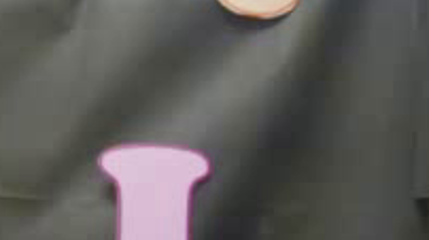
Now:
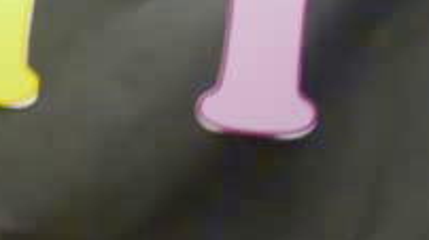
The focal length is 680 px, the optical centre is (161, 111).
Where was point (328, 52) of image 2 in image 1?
out of view
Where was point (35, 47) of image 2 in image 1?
out of view
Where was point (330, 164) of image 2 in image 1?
out of view
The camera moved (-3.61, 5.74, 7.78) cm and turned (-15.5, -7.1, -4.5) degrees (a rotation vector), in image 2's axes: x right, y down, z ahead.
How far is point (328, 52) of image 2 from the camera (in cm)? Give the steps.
Same point in image 1: out of view, so can't triangulate
Estimated depth ~ 89.4 cm
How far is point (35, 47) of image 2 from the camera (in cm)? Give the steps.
Same point in image 1: out of view, so can't triangulate
Estimated depth ~ 85.7 cm
